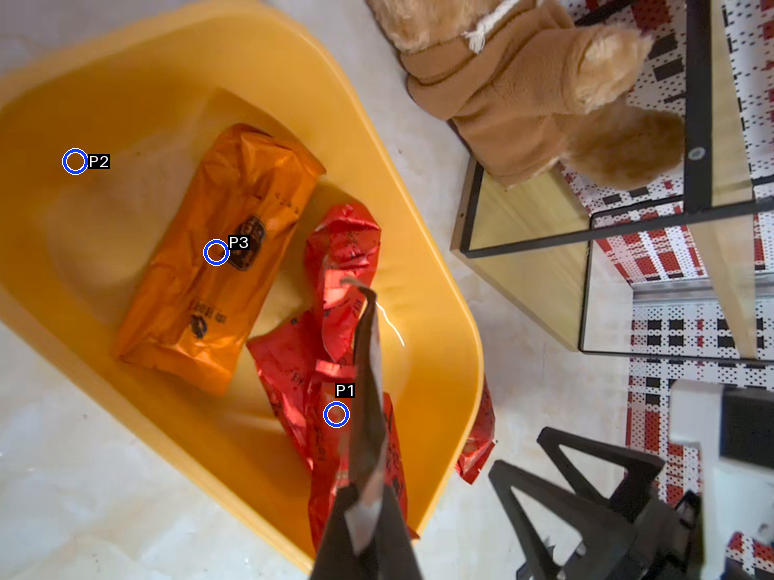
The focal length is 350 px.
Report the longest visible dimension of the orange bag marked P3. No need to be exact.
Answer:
12 cm
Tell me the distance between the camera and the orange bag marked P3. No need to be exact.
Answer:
18 cm
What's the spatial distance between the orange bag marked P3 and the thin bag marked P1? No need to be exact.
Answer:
10 cm
